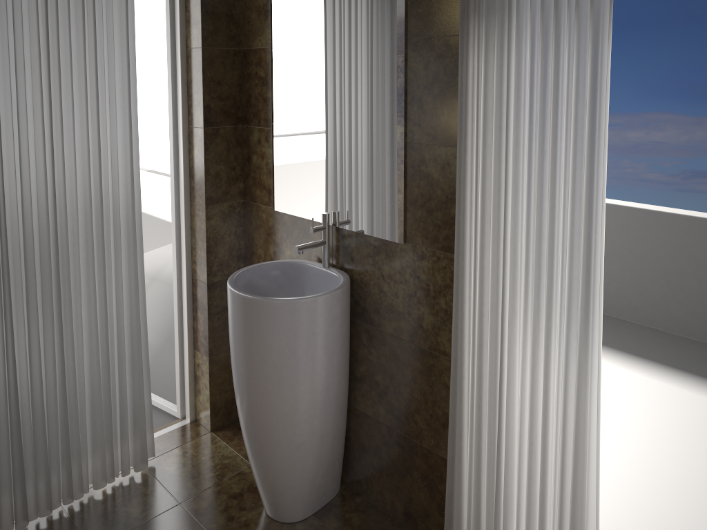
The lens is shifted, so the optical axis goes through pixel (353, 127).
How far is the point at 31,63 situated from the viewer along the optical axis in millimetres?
2125

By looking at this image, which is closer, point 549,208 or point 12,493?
point 549,208

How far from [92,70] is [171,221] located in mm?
875

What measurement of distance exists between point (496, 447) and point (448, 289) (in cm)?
49

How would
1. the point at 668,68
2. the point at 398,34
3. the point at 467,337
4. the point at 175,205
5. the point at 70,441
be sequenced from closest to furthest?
the point at 467,337, the point at 398,34, the point at 70,441, the point at 175,205, the point at 668,68

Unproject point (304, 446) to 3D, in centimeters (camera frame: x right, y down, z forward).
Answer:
(-17, 113, 211)

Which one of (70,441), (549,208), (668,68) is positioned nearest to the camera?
(549,208)

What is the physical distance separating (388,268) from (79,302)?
1199 millimetres

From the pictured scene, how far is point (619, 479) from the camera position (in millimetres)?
2495

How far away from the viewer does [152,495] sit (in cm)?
237

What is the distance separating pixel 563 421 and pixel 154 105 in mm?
2171

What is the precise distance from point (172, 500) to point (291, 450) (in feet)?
2.07

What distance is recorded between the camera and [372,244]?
223 centimetres

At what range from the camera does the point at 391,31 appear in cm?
209

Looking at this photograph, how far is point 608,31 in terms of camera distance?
1.52 meters

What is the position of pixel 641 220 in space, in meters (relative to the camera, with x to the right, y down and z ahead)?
(1.94, 0.63, 4.03)

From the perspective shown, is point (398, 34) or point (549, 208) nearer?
point (549, 208)

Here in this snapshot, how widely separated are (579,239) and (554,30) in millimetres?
575

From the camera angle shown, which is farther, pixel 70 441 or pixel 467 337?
pixel 70 441

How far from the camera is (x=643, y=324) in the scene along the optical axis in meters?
4.06

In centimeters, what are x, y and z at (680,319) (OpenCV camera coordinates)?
(213, 125, 389)

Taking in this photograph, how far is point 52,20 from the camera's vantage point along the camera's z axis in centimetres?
217

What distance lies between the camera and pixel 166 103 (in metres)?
2.82
